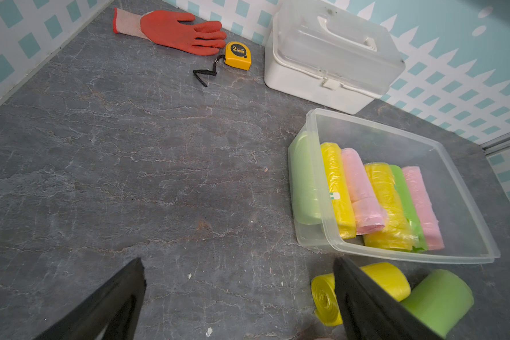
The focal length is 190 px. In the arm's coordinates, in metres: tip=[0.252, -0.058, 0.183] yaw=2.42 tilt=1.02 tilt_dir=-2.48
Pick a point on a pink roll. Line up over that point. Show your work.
Pink roll: at (411, 171)
Where the gripper would land: (196, 277)
Gap right in the image ≈ 0.395 m
Gap up in the image ≈ 0.168 m
Image right, in the arm's axes = (cos(yaw), sin(yaw)) = (cos(2.42), sin(2.42)) = (-0.751, 0.661)
Image up, in the arm's axes = (-sin(yaw), cos(yaw)) = (-0.661, -0.751)
Move = gap right × image right + gap up × image up = 0.395 × (-0.751, 0.661) + 0.168 × (-0.661, -0.751) = (-0.408, 0.135) m
Goal = tip + move = (0.252, -0.058) + (-0.408, 0.135) = (-0.156, 0.077) m
Distance to move = √((-0.408)² + 0.135²) = 0.430 m
Already lined up (within 0.02 m)? 0.430 ≥ 0.02, so no
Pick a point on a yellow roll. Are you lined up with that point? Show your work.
Yellow roll: at (342, 205)
Where the gripper would land: (196, 277)
Gap right in the image ≈ 0.205 m
Gap up in the image ≈ 0.088 m
Image right, in the arm's axes = (cos(yaw), sin(yaw)) = (cos(2.42), sin(2.42)) = (-0.751, 0.661)
Image up, in the arm's axes = (-sin(yaw), cos(yaw)) = (-0.661, -0.751)
Move = gap right × image right + gap up × image up = 0.205 × (-0.751, 0.661) + 0.088 × (-0.661, -0.751) = (-0.212, 0.069) m
Goal = tip + move = (0.252, -0.058) + (-0.212, 0.069) = (0.040, 0.011) m
Distance to move = √((-0.212)² + 0.069²) = 0.223 m
Lined up (within 0.02 m)? 0.223 ≥ 0.02, so no
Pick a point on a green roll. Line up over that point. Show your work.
Green roll: at (439, 301)
Where the gripper would land: (196, 277)
Gap right in the image ≈ 0.354 m
Gap up in the image ≈ -0.030 m
Image right, in the arm's axes = (cos(yaw), sin(yaw)) = (cos(2.42), sin(2.42)) = (-0.751, 0.661)
Image up, in the arm's axes = (-sin(yaw), cos(yaw)) = (-0.661, -0.751)
Move = gap right × image right + gap up × image up = 0.354 × (-0.751, 0.661) + (-0.030) × (-0.661, -0.751) = (-0.246, 0.257) m
Goal = tip + move = (0.252, -0.058) + (-0.246, 0.257) = (0.006, 0.199) m
Distance to move = √((-0.246)² + 0.257²) = 0.356 m
Already lined up (within 0.02 m)? 0.356 ≥ 0.02, so no
